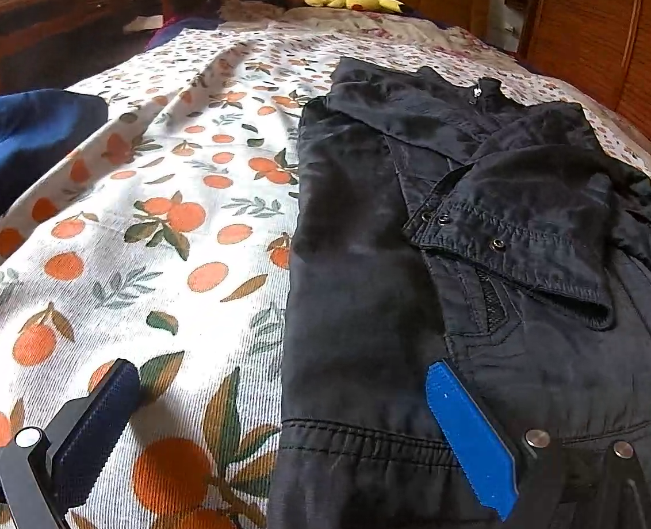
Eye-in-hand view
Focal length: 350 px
1. Please tell me whether the point at column 313, row 136 or the point at column 120, row 509 is farther from the camera.
1. the point at column 313, row 136
2. the point at column 120, row 509
1
2. Along the viewing direction, how far away is the point at column 578, row 267?
1. 7 inches
2. 3 inches
1
3. Compare the depth of the point at column 320, row 242 and the point at column 84, row 99. Which is farther?
1. the point at column 320, row 242
2. the point at column 84, row 99
2
4. depth from camera for the point at column 218, row 35
1. 64 inches
2. 121 inches
3. 33 inches
4. 231 inches
3
5. the depth at the point at column 560, row 384?
1. 2 inches
2. 7 inches
3. 4 inches
4. 5 inches
4
6. Report the point-to-point distance between the point at column 578, row 267 and the point at column 218, row 35.
1. 42 inches
2. 65 inches
1
